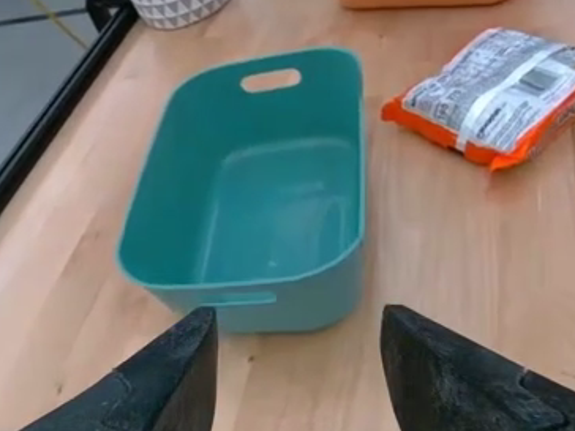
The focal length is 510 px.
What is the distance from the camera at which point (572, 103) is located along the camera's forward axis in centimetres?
36.0

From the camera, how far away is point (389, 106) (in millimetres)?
415

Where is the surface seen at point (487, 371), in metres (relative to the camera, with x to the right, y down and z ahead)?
(0.029, 0.023, 0.075)

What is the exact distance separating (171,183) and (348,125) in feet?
0.48

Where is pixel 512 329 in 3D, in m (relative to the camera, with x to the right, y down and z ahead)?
(0.127, 0.065, 0.293)

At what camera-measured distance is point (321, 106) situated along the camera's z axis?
41.1cm

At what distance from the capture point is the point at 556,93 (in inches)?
14.34

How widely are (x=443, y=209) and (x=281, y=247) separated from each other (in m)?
0.12

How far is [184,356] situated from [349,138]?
1.170 feet

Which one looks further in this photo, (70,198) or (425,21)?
(425,21)

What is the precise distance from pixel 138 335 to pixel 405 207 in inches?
8.30

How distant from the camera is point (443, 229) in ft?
1.15

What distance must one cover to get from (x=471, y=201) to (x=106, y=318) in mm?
275

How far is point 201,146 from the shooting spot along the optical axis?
41.7 centimetres

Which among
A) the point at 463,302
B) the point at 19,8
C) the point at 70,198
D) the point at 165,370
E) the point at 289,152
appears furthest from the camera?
the point at 19,8

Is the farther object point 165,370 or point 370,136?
point 370,136

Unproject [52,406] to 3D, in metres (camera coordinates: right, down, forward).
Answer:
(-0.159, 0.130, 0.329)

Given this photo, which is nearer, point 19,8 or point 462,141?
point 462,141

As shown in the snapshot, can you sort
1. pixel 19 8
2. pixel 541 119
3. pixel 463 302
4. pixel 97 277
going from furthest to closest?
pixel 19 8 > pixel 97 277 > pixel 541 119 > pixel 463 302

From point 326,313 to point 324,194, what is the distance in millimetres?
122

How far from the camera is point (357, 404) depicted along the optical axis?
0.28 metres

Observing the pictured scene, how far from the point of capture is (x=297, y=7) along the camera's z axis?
0.61 metres

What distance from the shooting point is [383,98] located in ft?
1.51
